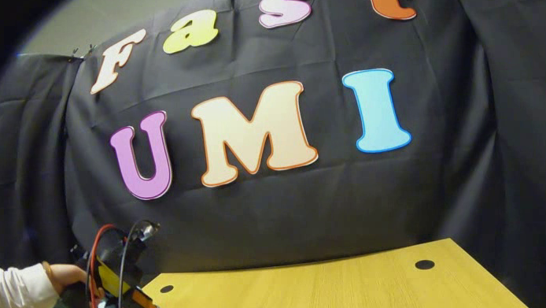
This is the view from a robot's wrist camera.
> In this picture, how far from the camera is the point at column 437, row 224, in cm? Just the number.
66.1
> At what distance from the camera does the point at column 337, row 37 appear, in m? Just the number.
0.773
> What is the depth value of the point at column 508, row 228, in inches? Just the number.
21.5
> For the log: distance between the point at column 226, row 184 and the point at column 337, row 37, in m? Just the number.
0.657
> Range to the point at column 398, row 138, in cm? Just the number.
69.6
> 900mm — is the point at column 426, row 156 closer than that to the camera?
Yes
